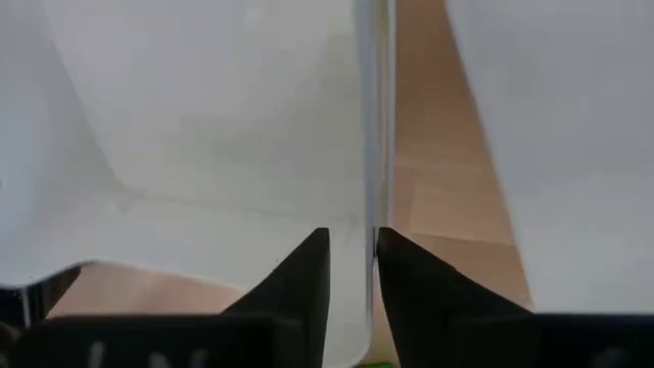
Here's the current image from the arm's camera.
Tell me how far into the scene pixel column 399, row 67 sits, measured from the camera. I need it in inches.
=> 6.3
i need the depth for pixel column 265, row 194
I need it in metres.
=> 0.211
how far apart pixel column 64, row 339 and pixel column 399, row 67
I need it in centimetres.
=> 15.7
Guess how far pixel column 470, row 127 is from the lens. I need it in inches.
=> 6.5
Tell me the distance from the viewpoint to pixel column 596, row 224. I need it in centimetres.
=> 17.1
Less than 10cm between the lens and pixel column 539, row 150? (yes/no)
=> no
